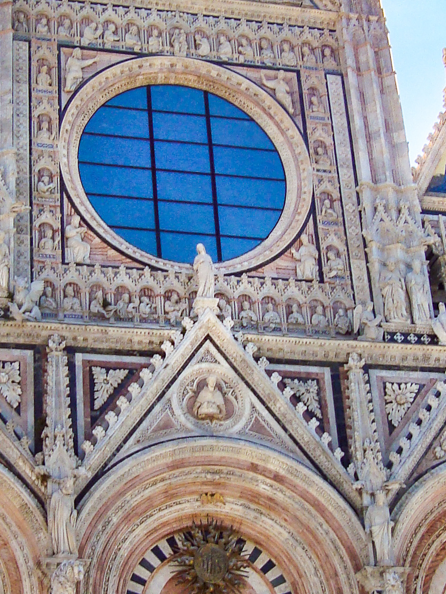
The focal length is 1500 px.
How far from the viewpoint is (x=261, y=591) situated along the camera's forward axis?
21388 millimetres

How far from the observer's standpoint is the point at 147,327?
21911 mm

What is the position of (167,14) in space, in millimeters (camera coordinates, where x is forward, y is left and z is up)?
(25734, 938, 4787)

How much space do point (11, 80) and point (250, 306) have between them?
5261 millimetres

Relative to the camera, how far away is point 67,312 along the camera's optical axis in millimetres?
22159

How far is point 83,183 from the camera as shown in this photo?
2385 centimetres

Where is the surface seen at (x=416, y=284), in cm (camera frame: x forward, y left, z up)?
(2371, -304, 20)

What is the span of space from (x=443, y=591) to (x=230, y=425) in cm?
407

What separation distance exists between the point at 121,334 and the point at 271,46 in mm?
6924

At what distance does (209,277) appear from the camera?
22.4 metres

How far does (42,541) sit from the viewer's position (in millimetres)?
19691

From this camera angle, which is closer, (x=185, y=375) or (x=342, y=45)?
(x=185, y=375)

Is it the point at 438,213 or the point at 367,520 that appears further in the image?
the point at 438,213

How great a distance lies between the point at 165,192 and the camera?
79.5 ft

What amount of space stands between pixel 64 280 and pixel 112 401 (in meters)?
2.24

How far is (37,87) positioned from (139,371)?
17.7 feet

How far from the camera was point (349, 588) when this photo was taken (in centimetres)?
2091

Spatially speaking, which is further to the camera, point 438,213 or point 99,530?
point 438,213

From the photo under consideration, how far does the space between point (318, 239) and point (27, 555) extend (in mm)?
7441

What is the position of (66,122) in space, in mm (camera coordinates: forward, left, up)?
(23944, 2493, 2772)

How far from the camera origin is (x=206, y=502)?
70.0 ft
